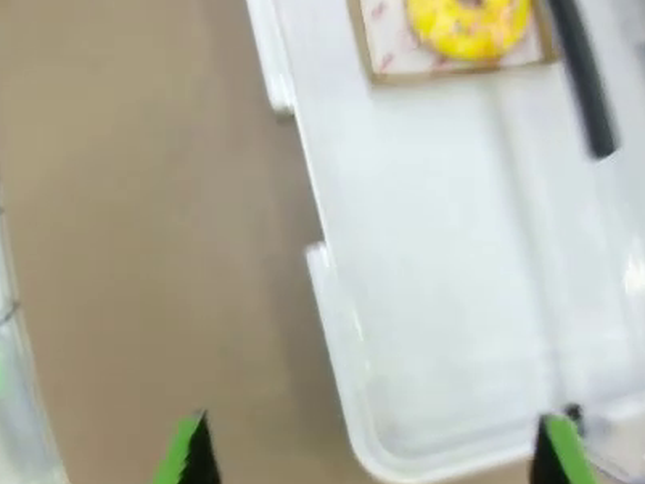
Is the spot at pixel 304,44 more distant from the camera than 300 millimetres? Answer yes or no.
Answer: yes
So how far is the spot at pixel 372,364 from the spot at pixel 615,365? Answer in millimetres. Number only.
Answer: 193
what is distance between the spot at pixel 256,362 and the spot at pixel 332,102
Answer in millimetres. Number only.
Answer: 198
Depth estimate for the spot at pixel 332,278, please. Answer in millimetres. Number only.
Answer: 398
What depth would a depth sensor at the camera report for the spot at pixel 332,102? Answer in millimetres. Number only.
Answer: 417
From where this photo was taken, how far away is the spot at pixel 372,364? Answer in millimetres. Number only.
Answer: 411
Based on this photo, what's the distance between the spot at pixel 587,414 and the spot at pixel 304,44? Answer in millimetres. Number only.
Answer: 355
